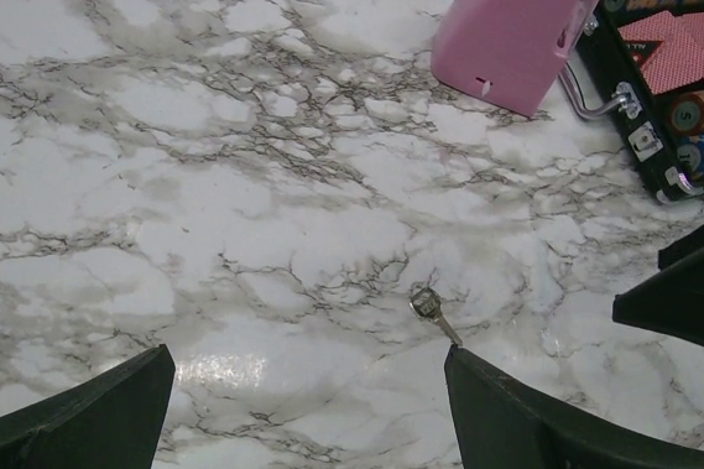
The TCP must translate sideways to align with the key at (426,303), by 3.3 in to the right.
Measured sideways from the fingers, the position of the black case at (651,142) is 11.6 in to the right.
For the fingertips to be even with the black case at (651,142), the arm must advance 11.9 in.
